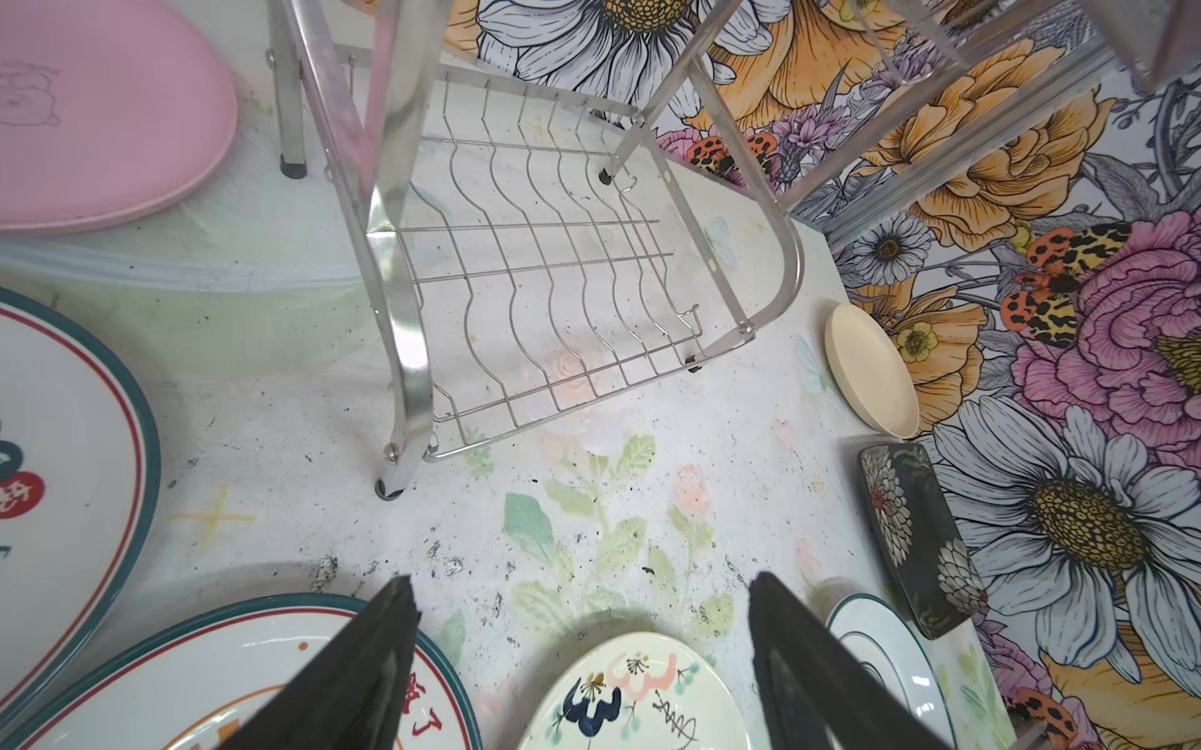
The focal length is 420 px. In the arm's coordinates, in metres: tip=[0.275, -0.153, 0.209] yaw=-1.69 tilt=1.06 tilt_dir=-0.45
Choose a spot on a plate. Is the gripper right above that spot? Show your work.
Plate: pixel (85, 441)
Where the gripper would land: (411, 611)
Gap right in the image: about -0.159 m
Gap up in the image: about 0.065 m
Image right, in the arm's axes = (cos(yaw), sin(yaw)) = (cos(-1.69), sin(-1.69)) = (-0.119, -0.993)
Image up, in the arm's axes = (-sin(yaw), cos(yaw)) = (0.993, -0.119)
Move = gap right * image right + gap up * image up = -0.159 * (-0.119, -0.993) + 0.065 * (0.993, -0.119) = (0.083, 0.150) m
Goal = tip + move = (0.275, -0.153) + (0.083, 0.150) = (0.358, -0.003) m
Length of the move = sqrt(0.083^2 + 0.150^2) = 0.171 m
Lined up (within 0.02 m)? 0.171 >= 0.02, so no
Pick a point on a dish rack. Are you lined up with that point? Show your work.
Dish rack: pixel (515, 264)
Where the gripper would land: (411, 611)
Gap right in the image: about 0.040 m
Gap up in the image: about 0.253 m
Image right, in the arm's axes = (cos(yaw), sin(yaw)) = (cos(-1.69), sin(-1.69)) = (-0.119, -0.993)
Image up, in the arm's axes = (-sin(yaw), cos(yaw)) = (0.993, -0.119)
Move = gap right * image right + gap up * image up = 0.040 * (-0.119, -0.993) + 0.253 * (0.993, -0.119) = (0.246, -0.070) m
Goal = tip + move = (0.275, -0.153) + (0.246, -0.070) = (0.521, -0.223) m
Length of the move = sqrt(0.246^2 + (-0.070)^2) = 0.256 m
Lined up (within 0.02 m)? 0.256 >= 0.02, so no
